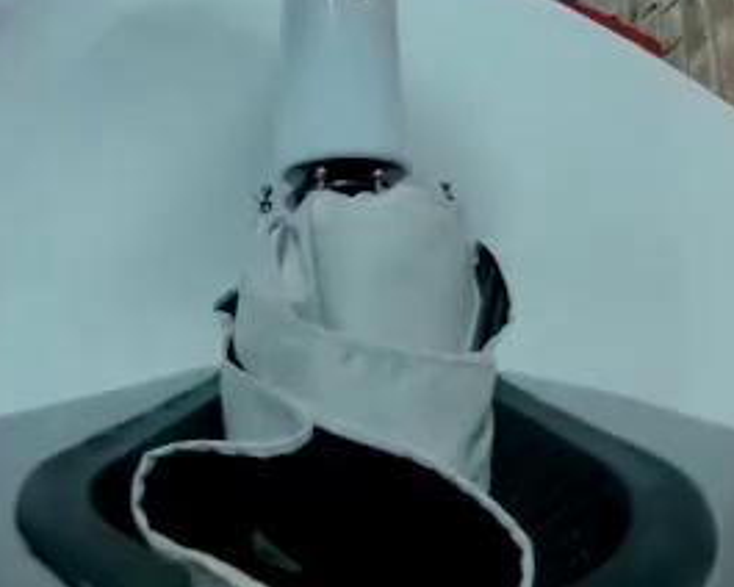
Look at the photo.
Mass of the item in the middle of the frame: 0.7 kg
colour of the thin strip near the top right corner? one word red
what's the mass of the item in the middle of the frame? Its mass is 0.7 kg.
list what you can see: pale fabric item, dark bin, white surface, white cylindrical part
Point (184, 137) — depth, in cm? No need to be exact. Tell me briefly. 16 cm.
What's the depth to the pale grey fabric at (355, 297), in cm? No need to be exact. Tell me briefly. Somewhere near 9 cm.
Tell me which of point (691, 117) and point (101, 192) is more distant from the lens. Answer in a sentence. My answer is point (691, 117).
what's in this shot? A pale fabric item with a dark inside sits in a dark grey bin on a white surface, below a white cylindrical part at the top of the frame.
